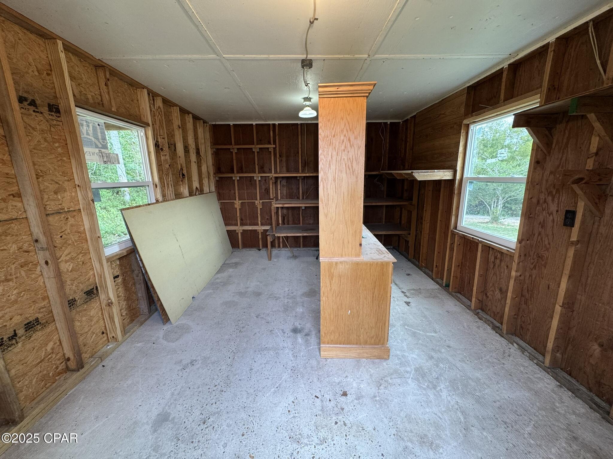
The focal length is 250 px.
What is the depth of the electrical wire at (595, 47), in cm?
151.6
